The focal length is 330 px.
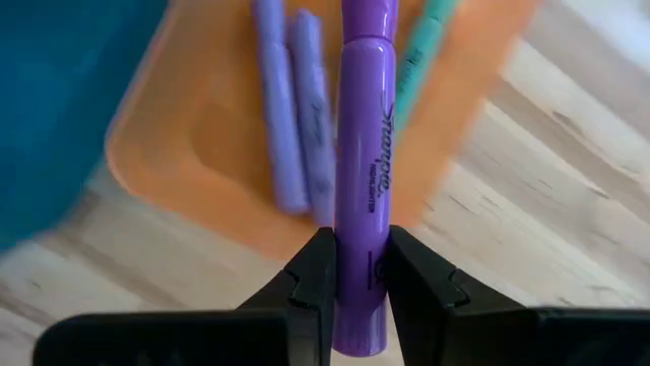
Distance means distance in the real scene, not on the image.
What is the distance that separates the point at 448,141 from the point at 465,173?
0.079 feet

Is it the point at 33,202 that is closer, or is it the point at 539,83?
the point at 33,202

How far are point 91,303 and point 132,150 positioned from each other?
97mm

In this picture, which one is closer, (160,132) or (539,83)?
(160,132)

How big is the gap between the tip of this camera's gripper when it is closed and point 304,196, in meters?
0.082

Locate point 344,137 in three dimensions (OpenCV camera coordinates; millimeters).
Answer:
(4, -12, 91)

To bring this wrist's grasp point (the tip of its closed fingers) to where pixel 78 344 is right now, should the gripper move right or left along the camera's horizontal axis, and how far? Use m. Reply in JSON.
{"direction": "left", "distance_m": 0.039}

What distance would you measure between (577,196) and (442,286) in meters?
0.217

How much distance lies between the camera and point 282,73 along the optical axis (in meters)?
0.177

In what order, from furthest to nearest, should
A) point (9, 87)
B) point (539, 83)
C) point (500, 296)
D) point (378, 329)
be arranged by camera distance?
1. point (539, 83)
2. point (9, 87)
3. point (378, 329)
4. point (500, 296)

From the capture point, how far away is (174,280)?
20.0 centimetres

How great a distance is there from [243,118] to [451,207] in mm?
142

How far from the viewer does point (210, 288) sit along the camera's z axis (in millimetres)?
204

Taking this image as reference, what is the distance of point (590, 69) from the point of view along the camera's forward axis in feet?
0.699

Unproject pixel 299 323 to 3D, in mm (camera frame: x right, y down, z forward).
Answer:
(-4, 19, 45)

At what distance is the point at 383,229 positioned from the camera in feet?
0.294

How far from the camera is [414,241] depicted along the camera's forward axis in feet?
0.303

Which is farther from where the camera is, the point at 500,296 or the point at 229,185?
the point at 229,185

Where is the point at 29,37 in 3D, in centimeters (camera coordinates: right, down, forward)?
(-15.8, -7.7, 17.2)

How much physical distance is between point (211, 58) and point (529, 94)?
197 millimetres

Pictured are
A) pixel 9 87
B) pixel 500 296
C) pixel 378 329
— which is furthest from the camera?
pixel 9 87

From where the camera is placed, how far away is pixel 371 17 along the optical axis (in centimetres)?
8.8

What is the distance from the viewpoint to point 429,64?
7.86 inches

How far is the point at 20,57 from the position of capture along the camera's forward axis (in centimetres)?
17.3

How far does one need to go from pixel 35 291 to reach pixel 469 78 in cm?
29.1

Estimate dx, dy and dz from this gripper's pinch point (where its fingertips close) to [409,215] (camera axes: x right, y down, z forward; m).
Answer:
(0.041, 0.002, 0.103)

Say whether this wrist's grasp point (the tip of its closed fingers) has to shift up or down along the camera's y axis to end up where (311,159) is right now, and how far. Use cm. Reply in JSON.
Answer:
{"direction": "up", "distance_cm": 3.2}
